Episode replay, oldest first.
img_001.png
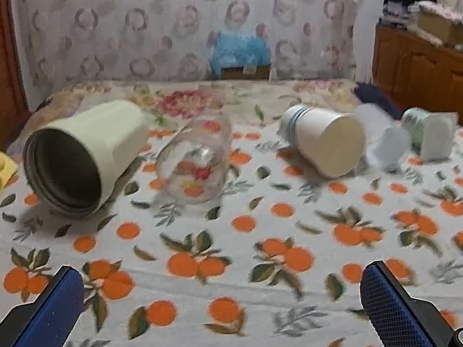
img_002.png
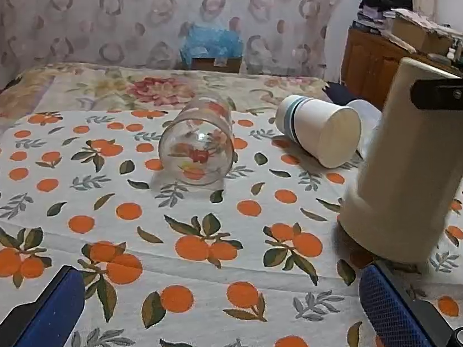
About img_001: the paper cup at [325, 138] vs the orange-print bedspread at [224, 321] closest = orange-print bedspread
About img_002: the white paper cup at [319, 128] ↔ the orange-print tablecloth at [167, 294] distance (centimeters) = 22.3
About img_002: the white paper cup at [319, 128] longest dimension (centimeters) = 10.2
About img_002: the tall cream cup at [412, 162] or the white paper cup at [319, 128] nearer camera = tall cream cup
